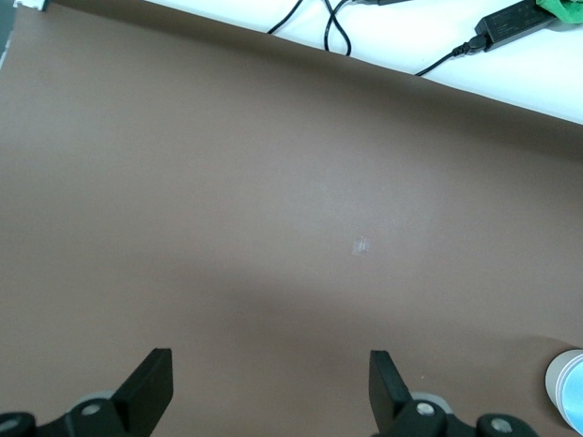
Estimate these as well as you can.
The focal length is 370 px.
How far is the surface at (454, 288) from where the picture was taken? 546 mm.
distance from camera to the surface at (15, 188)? 615 mm.
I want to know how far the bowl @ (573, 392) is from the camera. 500 mm.
